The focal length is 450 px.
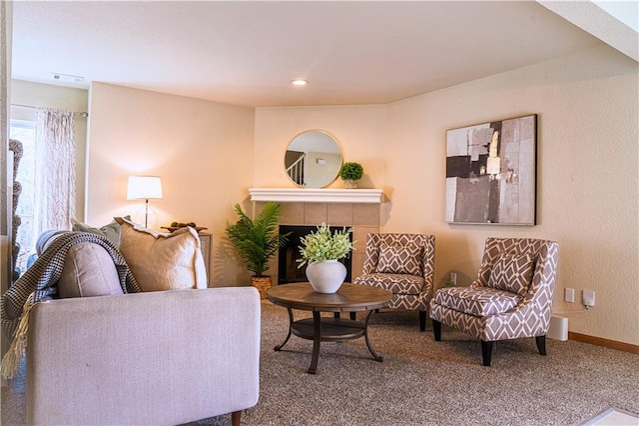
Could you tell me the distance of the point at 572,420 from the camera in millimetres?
2217

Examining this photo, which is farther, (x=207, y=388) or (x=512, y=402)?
(x=512, y=402)

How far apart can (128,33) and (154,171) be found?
6.54ft

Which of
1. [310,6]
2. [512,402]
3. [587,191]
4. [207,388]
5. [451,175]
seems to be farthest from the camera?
[451,175]

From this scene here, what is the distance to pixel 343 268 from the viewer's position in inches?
125

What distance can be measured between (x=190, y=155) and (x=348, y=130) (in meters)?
1.93

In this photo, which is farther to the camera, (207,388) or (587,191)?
(587,191)

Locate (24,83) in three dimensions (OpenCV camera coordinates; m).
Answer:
(-3.17, -1.39, 4.87)

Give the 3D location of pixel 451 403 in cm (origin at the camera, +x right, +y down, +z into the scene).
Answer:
(70, 100, 238)

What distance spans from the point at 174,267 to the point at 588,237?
10.5ft

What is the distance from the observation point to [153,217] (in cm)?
514

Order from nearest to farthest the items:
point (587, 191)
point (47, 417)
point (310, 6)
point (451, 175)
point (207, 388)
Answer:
1. point (47, 417)
2. point (207, 388)
3. point (310, 6)
4. point (587, 191)
5. point (451, 175)

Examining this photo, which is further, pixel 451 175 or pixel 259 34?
pixel 451 175

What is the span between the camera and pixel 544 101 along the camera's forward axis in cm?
391

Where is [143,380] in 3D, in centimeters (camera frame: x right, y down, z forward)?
(-68, 64, 174)

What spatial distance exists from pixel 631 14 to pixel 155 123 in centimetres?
447

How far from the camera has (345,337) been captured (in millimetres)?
2979

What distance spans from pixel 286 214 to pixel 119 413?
160 inches

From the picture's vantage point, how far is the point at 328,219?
18.1ft

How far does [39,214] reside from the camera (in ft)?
15.9

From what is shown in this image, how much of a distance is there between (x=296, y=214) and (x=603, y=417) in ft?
12.9

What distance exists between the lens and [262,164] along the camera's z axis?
580 centimetres

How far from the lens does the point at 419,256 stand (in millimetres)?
4355
